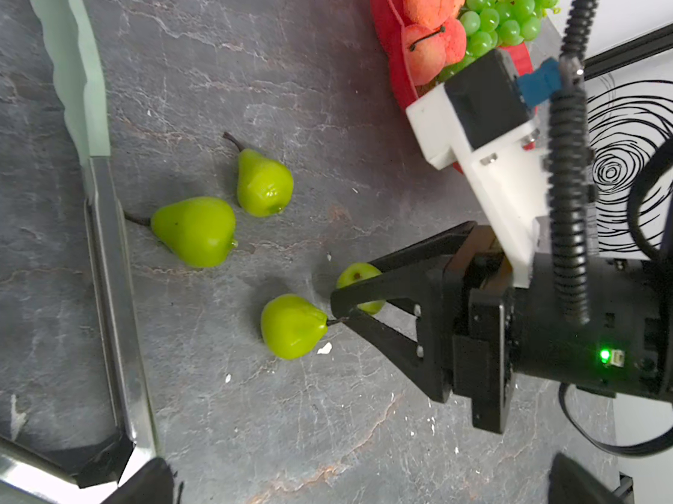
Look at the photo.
What is the depth gap between the gripper fingertips and the red fruit bowl @ column 385, row 4, along the approach direction only? Measure in cm.

24.7

For the next grasp on the red fruit bowl @ column 385, row 4, shift left or shift right?

right

